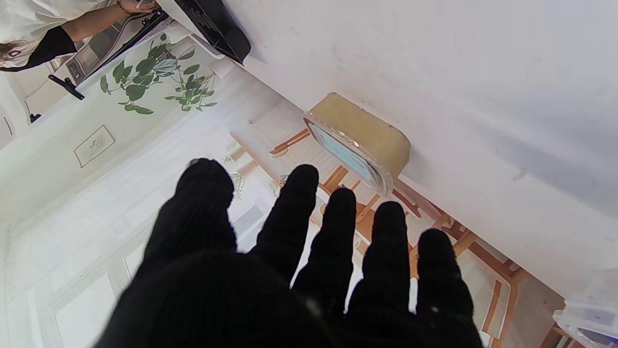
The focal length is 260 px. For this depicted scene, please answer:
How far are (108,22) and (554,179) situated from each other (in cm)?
152.4

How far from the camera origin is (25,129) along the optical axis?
893mm

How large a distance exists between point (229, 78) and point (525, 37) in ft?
2.619

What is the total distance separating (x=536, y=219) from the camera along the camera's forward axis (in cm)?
26.1

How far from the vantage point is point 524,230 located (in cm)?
29.3

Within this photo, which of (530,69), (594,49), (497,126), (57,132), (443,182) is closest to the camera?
(594,49)

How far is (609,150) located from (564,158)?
2.8 cm

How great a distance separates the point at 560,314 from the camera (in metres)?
0.246

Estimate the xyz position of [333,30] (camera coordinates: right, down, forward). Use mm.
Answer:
(24, -139, 259)

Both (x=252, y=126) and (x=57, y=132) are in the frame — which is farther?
(x=57, y=132)

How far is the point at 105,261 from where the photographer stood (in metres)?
0.608

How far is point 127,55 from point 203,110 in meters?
0.431

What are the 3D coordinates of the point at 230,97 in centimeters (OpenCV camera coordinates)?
(-23.4, -21.9, 78.2)

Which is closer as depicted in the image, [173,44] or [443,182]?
[443,182]

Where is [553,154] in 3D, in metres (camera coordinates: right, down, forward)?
(0.175, -0.012, 0.187)

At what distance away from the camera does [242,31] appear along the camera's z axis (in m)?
0.446

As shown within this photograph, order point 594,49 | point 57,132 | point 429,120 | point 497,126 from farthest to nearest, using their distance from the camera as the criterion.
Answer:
point 57,132 > point 429,120 > point 497,126 > point 594,49

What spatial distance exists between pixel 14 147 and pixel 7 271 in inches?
18.59

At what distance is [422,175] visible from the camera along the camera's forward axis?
1.215 feet

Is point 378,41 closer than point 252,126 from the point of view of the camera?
Yes

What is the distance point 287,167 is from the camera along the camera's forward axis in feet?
2.105

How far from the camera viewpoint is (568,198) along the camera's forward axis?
20.8cm

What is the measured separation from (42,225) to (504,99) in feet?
3.352
